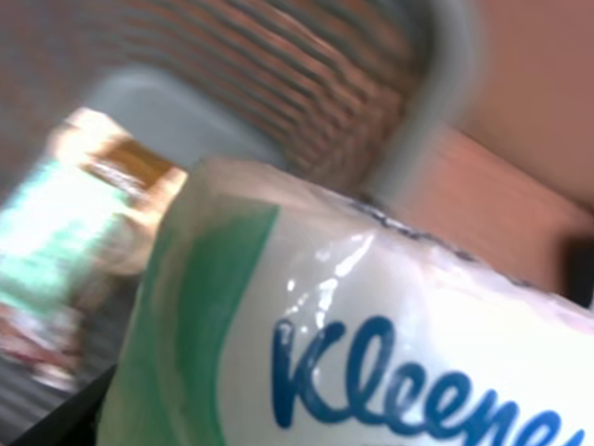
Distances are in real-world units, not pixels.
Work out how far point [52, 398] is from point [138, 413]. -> 38.3 cm
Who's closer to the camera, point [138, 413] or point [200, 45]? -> Point [138, 413]
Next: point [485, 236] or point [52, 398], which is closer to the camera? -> Point [52, 398]
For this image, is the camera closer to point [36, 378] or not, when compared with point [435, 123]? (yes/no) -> No
